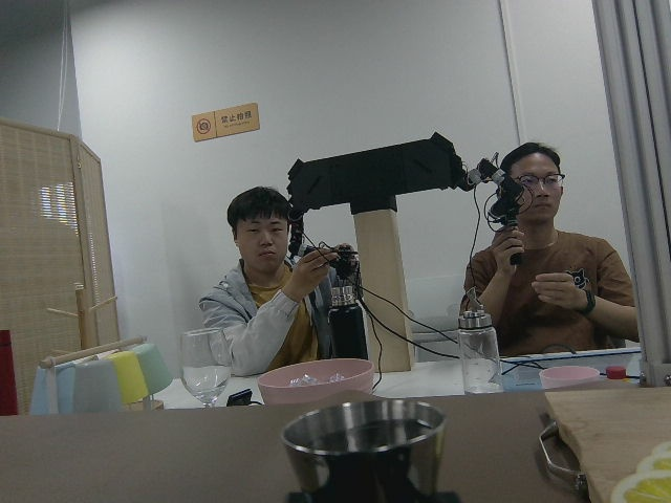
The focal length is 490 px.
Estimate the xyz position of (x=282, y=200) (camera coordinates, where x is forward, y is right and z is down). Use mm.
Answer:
(1477, -162, -162)

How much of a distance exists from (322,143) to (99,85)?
4.680 feet

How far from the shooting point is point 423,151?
45.12 inches

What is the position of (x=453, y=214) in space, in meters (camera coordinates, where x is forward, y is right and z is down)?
(2.414, 0.580, -0.198)

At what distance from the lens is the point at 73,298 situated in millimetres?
1890

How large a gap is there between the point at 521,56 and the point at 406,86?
55.5 cm

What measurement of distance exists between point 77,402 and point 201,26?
8.184 feet

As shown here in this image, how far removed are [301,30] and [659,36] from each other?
2.37m

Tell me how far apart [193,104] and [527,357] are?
7.608 feet

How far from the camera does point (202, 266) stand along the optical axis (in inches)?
105.52

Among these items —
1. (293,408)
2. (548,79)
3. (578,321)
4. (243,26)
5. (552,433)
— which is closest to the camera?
(552,433)

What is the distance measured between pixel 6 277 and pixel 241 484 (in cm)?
163.8

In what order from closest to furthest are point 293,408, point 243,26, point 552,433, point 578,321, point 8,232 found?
point 552,433 < point 293,408 < point 578,321 < point 8,232 < point 243,26

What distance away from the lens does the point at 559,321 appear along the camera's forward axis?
4.715ft

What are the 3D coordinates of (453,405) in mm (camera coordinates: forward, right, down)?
(519, 125, 161)

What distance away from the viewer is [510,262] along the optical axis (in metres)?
1.25

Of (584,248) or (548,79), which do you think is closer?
(584,248)

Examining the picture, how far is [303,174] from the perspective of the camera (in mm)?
1238

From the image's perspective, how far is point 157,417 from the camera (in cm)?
61.2

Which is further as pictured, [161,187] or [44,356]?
[161,187]

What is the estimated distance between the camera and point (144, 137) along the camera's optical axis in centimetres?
278.6

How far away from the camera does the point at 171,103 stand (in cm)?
275.1

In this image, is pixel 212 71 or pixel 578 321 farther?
pixel 212 71
